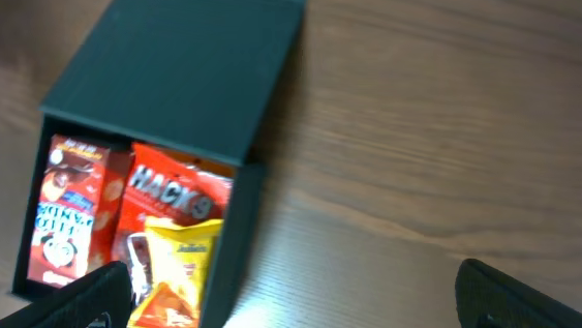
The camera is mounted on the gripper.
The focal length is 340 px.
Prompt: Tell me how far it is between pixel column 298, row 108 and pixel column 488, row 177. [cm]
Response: 19.1

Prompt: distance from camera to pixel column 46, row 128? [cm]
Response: 30.3

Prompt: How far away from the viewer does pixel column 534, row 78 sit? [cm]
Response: 30.0

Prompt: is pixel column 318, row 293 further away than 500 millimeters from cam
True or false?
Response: False

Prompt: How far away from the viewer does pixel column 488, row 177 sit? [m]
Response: 0.310

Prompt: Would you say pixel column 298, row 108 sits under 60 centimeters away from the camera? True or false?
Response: True

